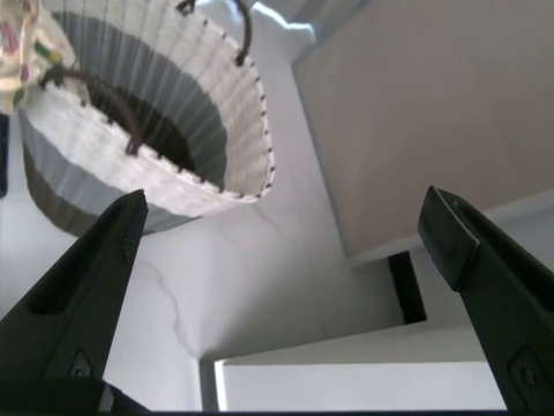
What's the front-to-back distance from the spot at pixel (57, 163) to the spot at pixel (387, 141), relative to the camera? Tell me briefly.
58.6 centimetres behind.

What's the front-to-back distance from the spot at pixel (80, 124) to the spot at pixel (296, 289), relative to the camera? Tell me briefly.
64.4 centimetres behind.

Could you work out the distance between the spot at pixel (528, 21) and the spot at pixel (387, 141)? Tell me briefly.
Just about 43.8 centimetres.

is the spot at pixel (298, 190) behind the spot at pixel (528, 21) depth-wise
yes

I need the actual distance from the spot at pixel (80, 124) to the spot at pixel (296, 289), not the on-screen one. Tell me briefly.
Estimated: 80.3 centimetres.

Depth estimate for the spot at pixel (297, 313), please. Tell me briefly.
It's 110.6 centimetres away.

